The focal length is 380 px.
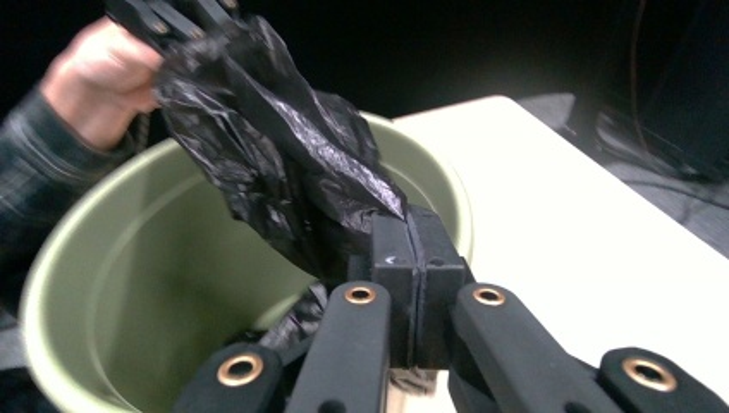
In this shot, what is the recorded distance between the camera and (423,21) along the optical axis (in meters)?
1.260

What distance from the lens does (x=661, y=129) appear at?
141.4cm

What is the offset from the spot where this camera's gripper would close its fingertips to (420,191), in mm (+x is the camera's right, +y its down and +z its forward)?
(28, -16, 132)

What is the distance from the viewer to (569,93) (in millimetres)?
1620

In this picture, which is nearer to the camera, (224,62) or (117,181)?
(224,62)

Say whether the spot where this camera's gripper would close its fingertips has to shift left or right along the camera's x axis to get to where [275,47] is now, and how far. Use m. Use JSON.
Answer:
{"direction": "left", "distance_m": 0.046}

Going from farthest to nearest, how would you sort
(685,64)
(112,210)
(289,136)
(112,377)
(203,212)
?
(685,64)
(203,212)
(112,210)
(112,377)
(289,136)

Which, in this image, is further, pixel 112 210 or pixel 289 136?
pixel 112 210

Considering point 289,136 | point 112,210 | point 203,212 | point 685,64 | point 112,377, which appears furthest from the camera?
point 685,64

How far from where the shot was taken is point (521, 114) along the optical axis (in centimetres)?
61.6

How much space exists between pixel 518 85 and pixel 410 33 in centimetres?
55.9

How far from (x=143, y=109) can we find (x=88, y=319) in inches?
7.97

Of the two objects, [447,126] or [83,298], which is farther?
[447,126]

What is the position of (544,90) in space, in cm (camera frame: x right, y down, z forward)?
(77.0, -49.5, 158.9)

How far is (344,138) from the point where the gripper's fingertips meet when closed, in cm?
5.8

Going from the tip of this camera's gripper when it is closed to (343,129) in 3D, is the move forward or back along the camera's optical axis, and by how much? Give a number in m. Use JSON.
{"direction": "forward", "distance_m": 0.048}

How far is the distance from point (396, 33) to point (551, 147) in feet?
2.900

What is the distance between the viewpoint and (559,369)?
0.053m

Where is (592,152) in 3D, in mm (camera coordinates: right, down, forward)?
(982, -232, 1597)

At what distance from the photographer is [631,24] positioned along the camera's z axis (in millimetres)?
1289

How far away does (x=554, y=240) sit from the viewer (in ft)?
1.372

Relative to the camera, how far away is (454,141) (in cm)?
57.3

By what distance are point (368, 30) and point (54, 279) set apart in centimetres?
122.2

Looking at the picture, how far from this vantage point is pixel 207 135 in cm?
15.6

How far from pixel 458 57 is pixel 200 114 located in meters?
1.398

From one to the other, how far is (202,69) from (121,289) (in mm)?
144

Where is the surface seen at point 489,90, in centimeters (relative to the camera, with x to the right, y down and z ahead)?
(50.8, -47.1, 151.5)
